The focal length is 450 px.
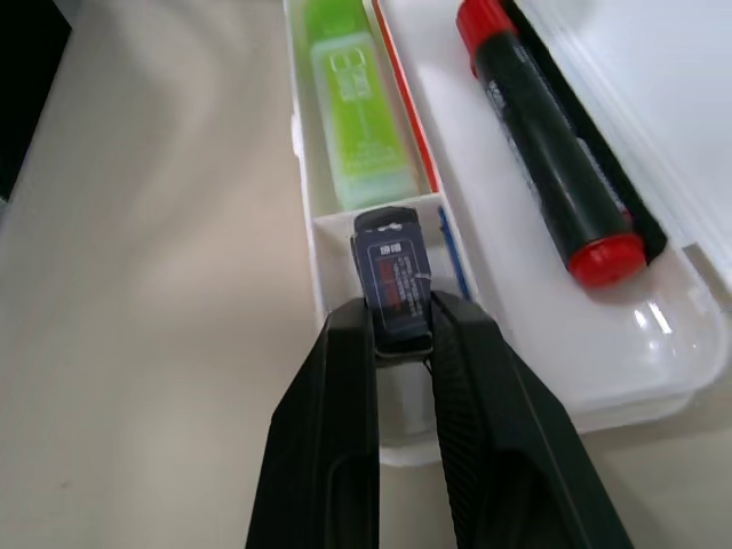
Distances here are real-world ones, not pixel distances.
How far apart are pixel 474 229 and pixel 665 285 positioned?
0.048 metres

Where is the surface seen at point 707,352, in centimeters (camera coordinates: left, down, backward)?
(-7.6, 1.7, -9.7)

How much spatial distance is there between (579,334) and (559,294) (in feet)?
0.036

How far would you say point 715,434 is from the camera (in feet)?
0.301

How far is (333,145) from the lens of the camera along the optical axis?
13.2 cm

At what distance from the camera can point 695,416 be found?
0.308 ft

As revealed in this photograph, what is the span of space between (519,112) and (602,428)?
83 millimetres

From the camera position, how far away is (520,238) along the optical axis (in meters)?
0.121

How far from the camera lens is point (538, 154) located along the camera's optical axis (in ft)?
0.381

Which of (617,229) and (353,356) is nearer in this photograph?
(353,356)

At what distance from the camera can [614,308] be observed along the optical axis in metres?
0.108

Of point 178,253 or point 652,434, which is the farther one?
point 178,253

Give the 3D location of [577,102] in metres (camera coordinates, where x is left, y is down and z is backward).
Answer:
(-0.061, -0.049, -0.125)

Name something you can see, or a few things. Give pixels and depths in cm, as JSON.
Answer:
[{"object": "pencil case", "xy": [657, 320], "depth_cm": 10.5}, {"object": "small dark block", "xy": [394, 279], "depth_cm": 10.1}]

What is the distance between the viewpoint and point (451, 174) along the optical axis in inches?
5.32

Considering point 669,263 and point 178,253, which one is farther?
point 178,253

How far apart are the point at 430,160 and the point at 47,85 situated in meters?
0.187

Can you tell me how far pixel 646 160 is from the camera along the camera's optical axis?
120 mm
